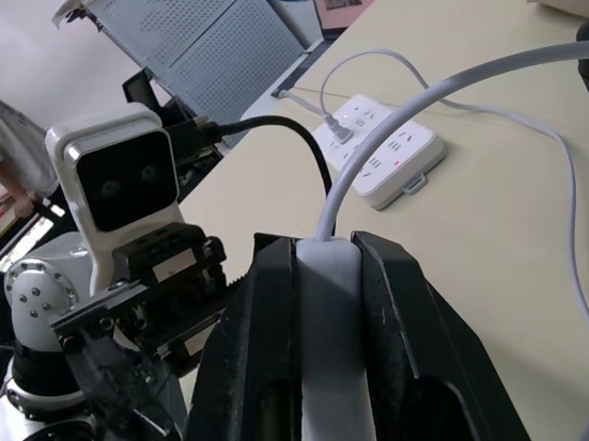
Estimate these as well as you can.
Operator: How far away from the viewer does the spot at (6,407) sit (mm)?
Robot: Approximately 267 mm
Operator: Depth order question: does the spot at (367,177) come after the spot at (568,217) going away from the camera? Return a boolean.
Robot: True
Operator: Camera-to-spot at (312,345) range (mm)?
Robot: Approximately 81 mm
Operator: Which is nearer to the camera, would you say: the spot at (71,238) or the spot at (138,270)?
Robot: The spot at (138,270)
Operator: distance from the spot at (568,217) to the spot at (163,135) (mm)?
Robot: Approximately 260 mm
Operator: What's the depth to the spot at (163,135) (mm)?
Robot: Approximately 176 mm
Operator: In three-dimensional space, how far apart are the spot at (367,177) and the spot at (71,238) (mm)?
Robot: Approximately 255 mm
